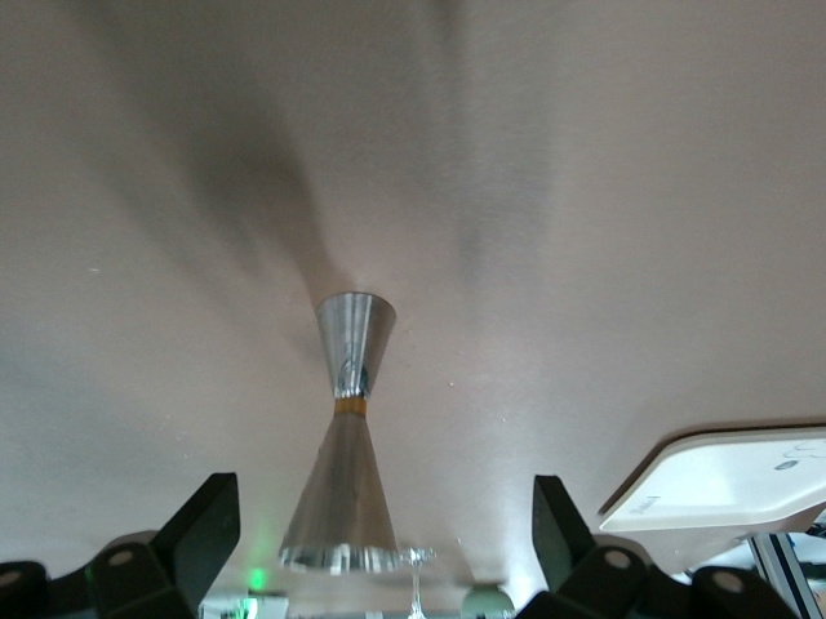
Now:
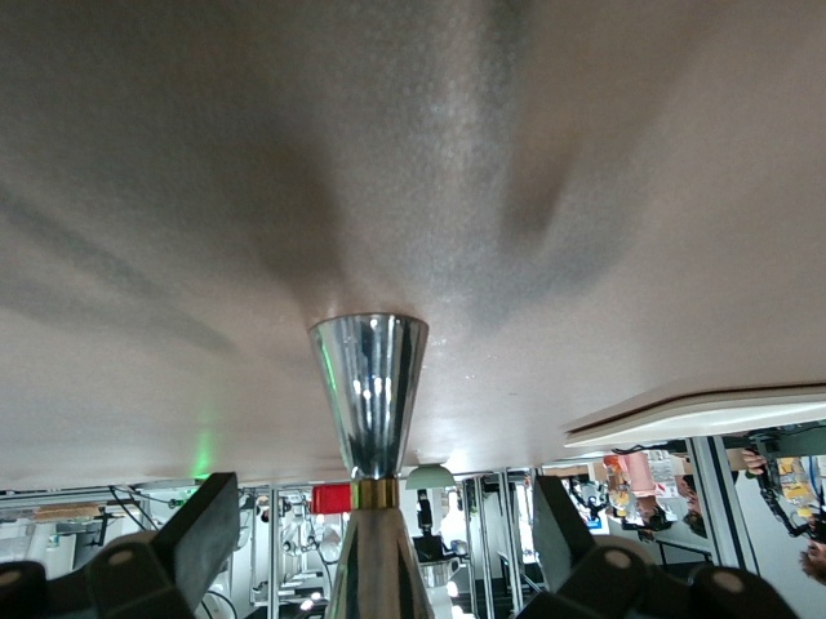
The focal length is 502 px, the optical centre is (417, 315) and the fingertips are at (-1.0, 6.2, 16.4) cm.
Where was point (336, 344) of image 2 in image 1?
[330, 312]
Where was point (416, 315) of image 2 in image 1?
[387, 298]
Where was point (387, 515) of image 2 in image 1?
[353, 419]
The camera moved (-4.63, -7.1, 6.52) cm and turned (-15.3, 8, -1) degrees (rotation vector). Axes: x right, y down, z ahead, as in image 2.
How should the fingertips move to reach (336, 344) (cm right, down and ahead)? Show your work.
Same point in image 1: (330, 312)
Lens distortion: small
With the camera's turn undone = (330, 312) rotated by (15.3, -8, 1) degrees = (251, 169)
Disparity in y = 169 − 344 = -175 px
Pixels from centre = 169 − 315 = -146 px
Depth = (focal length × move down − pixels from centre × move ahead) ÷ disparity = (502 × (-7.1) − (-146) × 6.52) ÷ (-175) = (-3564.2 − (-951.92)) ÷ (-175) = -2612.28 ÷ (-175) = 14.9 cm
Right of the camera = (x − centre x) × depth ÷ focal length = (336 − 417) × 14.9 ÷ 502 = -2.4 cm
Down from the camera = (y − centre y) × depth ÷ focal length = (344 − 315) × 14.9 ÷ 502 = 0.9 cm
Offset = (right, down, depth) − fingertips = (-2.4, 0.9, 14.9) − (-1.0, 6.2, 16.4) = (-1.4, -5.3, -1.5) cm
Between the fingers? no
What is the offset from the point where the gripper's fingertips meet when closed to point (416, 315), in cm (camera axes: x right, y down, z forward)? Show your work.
Same point in image 1: (387, 298)
Lens distortion: small
With the camera's turn undone = (387, 298) rotated by (15.3, -8, 1) degrees = (314, 156)
Disparity in y = 156 − 315 = -159 px
Pixels from centre = 156 − 315 = -159 px
Depth = (focal length × move down − pixels from centre × move ahead) ÷ disparity = (502 × (-7.1) − (-159) × 6.52) ÷ (-159) = (-3564.2 − (-1036.68)) ÷ (-159) = -2527.52 ÷ (-159) = 15.9 cm
Right of the camera = (x − centre x) × depth ÷ focal length = (416 − 417) × 15.9 ÷ 502 = 0.0 cm
Down from the camera = (y − centre y) × depth ÷ focal length = (315 − 315) × 15.9 ÷ 502 = 0.0 cm
Offset = (right, down, depth) − fingertips = (0.0, 0.0, 15.9) − (-1.0, 6.2, 16.4) = (1.0, -6.2, -0.5) cm
Between the fingers? no
